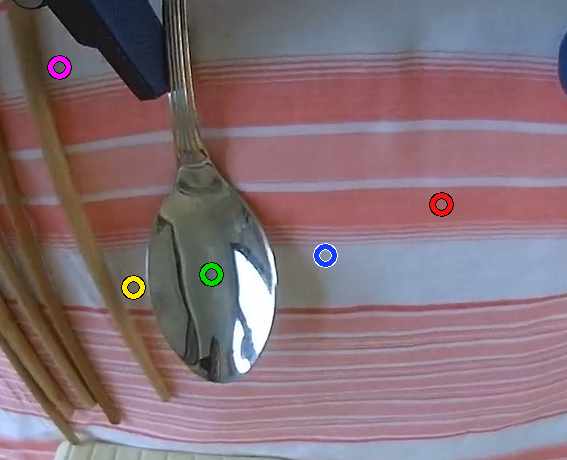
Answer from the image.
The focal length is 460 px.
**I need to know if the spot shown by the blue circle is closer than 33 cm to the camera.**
Yes

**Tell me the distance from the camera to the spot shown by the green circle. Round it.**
14 cm

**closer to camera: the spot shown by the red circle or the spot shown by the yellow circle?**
The spot shown by the red circle

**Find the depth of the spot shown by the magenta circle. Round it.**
12 cm

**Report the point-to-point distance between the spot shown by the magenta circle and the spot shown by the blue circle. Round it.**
10 cm

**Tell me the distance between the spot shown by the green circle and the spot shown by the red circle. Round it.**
7 cm

